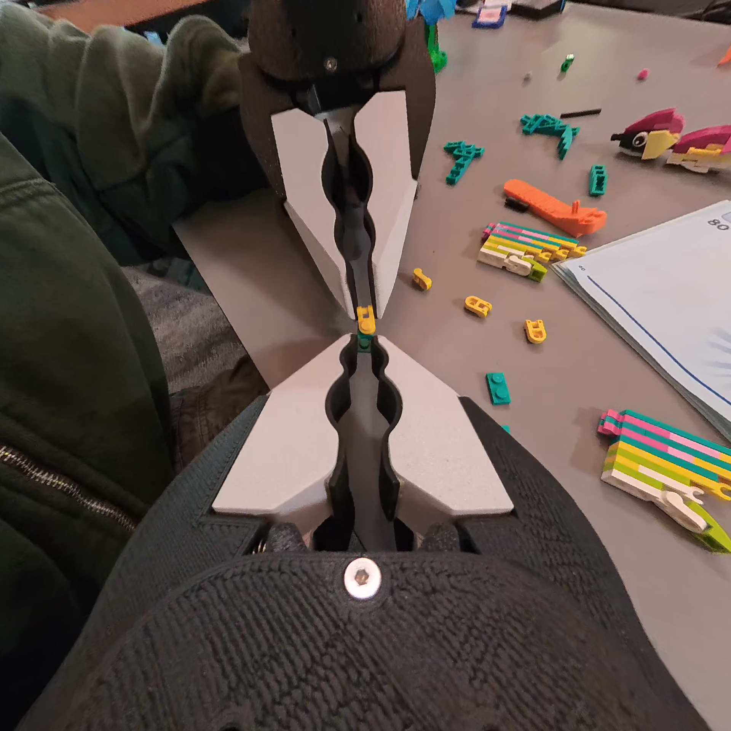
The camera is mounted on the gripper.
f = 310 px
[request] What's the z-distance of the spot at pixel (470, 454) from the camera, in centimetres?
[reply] About 7.6 cm.
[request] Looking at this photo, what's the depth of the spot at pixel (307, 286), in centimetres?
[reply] About 20.3 cm.
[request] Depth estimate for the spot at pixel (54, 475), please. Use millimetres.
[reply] About 146 mm.
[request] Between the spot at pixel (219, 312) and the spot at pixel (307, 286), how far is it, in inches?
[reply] About 42.7 in.
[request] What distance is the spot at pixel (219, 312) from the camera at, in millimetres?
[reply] About 1148 mm.
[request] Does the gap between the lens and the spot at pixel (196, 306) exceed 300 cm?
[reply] Nope.
